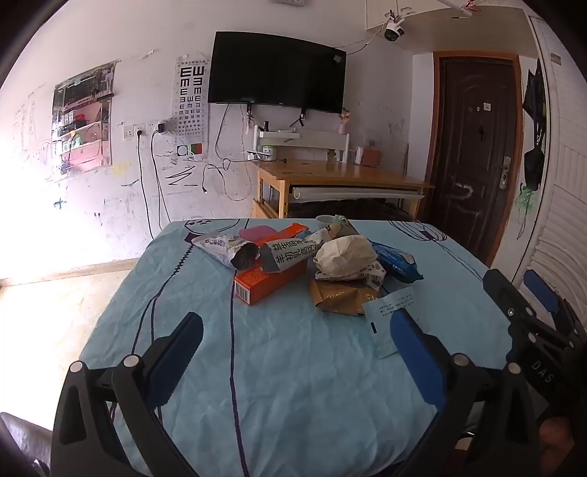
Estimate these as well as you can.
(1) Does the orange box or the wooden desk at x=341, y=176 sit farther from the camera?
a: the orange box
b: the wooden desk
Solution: b: the wooden desk
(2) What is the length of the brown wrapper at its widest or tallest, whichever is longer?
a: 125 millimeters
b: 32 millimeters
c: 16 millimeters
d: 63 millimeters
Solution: d: 63 millimeters
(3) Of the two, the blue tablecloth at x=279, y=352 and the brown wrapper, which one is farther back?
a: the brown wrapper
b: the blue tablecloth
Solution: a: the brown wrapper
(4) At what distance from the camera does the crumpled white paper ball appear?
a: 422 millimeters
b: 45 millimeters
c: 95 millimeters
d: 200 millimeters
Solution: d: 200 millimeters
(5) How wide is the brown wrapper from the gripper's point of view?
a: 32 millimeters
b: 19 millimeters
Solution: a: 32 millimeters
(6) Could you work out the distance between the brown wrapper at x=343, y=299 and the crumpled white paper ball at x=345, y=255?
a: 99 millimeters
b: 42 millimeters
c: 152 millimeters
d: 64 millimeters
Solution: b: 42 millimeters
